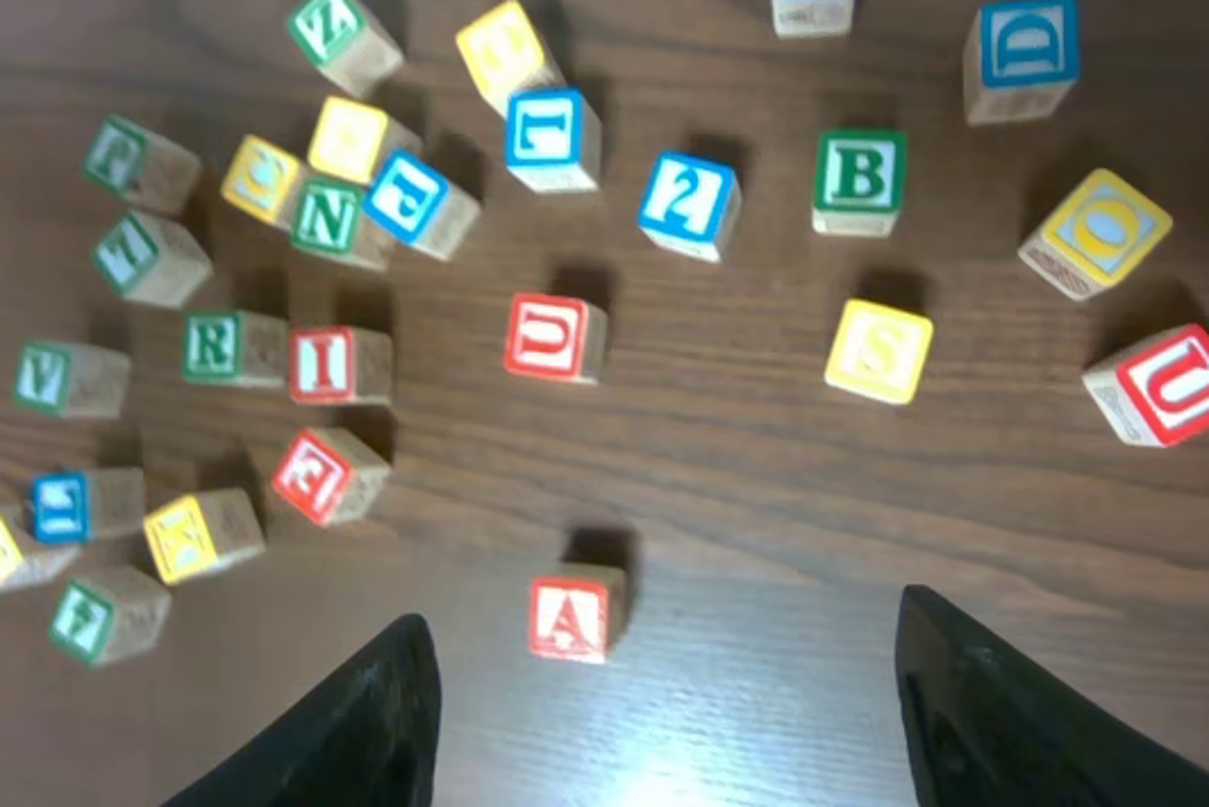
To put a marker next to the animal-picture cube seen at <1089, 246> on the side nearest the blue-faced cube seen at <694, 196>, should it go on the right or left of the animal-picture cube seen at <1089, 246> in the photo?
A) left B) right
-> A
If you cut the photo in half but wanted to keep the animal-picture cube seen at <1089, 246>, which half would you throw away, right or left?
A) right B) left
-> B
